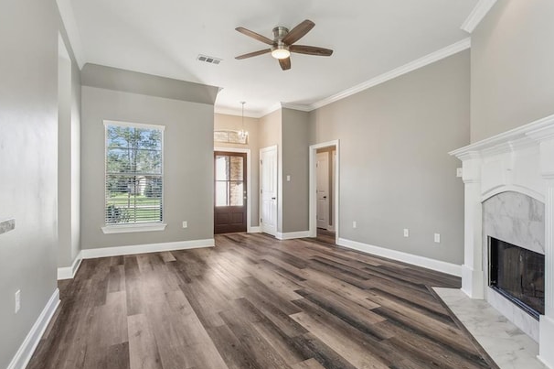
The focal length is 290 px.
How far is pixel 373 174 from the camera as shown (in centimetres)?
497

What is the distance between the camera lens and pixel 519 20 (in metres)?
2.40

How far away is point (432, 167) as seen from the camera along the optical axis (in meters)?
4.01

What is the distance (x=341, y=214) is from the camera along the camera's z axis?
18.6ft

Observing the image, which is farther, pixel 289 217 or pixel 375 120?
pixel 289 217

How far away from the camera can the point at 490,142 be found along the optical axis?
2465 mm

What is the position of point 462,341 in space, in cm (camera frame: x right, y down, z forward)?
(137, 116, 214)

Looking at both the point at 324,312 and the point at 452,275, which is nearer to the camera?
the point at 324,312

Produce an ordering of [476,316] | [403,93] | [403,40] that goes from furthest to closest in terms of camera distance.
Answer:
[403,93]
[403,40]
[476,316]

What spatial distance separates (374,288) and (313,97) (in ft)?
13.2

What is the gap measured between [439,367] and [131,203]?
191 inches

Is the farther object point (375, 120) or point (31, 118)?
point (375, 120)

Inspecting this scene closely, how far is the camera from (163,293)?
3.14 metres

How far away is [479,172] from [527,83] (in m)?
0.96

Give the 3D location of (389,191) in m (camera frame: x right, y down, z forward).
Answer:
(1.84, 0.12, 4.67)

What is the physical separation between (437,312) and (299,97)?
178 inches

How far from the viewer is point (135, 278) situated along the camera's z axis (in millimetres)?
3649

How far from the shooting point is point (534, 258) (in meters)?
2.24

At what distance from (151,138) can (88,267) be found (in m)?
2.30

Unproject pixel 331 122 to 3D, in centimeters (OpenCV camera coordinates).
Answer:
(113, -129, 595)

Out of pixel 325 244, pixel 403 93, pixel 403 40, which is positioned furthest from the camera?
pixel 325 244

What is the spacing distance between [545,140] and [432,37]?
225cm

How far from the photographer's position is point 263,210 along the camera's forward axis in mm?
7227
